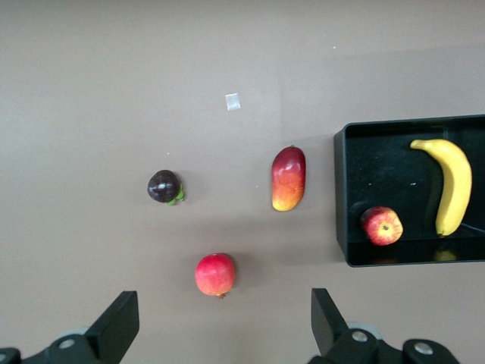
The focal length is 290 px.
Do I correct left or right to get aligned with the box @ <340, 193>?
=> Right
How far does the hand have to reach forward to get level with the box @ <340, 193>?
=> 0.368m
